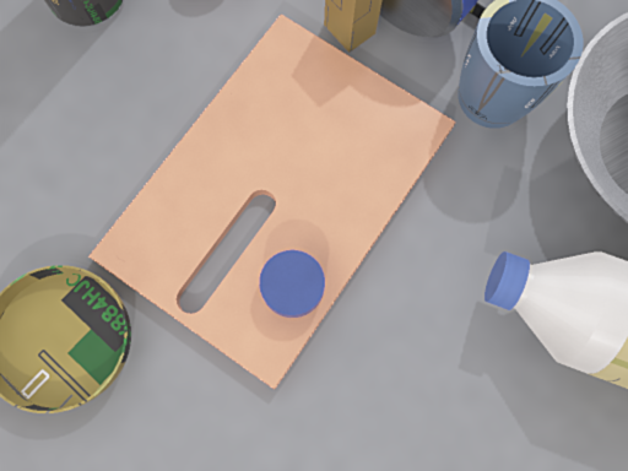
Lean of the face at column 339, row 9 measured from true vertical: 0 degrees
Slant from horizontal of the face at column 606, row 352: 47 degrees
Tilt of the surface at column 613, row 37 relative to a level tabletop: 59 degrees
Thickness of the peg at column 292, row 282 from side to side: 1.5 inches
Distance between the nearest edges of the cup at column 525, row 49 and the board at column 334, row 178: 0.4 inches
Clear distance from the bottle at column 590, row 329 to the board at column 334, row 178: 2.6 inches
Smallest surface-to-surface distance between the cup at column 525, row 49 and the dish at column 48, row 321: 9.5 inches
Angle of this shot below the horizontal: 76 degrees
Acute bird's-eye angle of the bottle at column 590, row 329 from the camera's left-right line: 21 degrees
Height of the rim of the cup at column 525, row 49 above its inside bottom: 2.5 inches
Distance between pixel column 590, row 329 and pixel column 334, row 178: 6.5 inches
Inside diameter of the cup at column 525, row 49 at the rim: 1.9 inches
